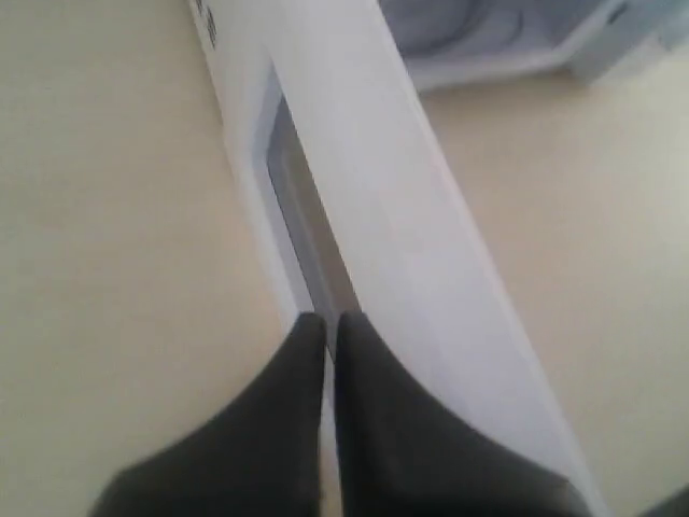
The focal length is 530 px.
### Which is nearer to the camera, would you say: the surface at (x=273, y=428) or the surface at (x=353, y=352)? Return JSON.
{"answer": "surface at (x=273, y=428)"}

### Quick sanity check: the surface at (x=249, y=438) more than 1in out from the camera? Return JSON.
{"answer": true}

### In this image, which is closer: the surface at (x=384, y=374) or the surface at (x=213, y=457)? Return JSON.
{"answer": "surface at (x=213, y=457)"}

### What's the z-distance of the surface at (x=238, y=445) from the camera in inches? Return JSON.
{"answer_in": 2.6}

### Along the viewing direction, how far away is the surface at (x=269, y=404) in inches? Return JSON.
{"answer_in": 3.1}

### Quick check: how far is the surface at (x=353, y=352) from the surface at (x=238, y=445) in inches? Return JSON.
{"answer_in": 1.4}

